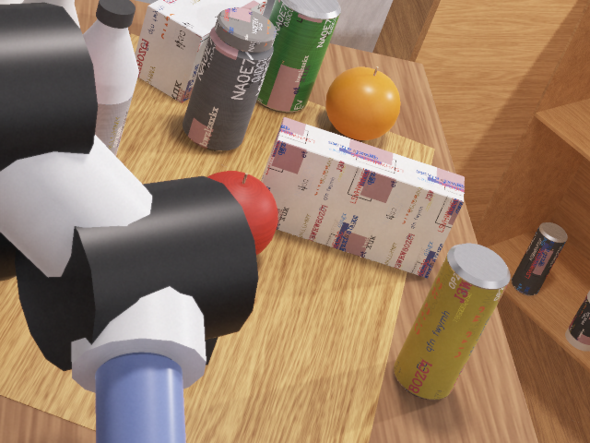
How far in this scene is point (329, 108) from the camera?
137.6 centimetres

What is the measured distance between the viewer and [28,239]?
79.2 centimetres

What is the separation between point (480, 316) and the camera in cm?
106.1

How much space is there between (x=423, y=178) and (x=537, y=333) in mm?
1195

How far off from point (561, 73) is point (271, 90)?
975 mm

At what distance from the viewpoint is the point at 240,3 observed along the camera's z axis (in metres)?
1.382

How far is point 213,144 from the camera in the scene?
4.246 feet

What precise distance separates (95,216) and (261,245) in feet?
1.234

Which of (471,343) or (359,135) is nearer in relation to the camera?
(471,343)

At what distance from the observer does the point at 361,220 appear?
4.004ft

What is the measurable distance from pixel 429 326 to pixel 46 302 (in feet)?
1.188

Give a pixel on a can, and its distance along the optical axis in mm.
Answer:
[451, 320], 1064 mm

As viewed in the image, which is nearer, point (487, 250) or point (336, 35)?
point (487, 250)

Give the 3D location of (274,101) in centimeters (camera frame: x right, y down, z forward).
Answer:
(-2.1, -12.3, 138.5)

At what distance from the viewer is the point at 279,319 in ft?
3.746

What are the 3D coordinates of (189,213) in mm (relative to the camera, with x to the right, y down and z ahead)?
(-65, -5, 828)

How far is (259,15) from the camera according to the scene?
126.8 cm

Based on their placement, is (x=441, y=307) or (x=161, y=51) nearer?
(x=441, y=307)
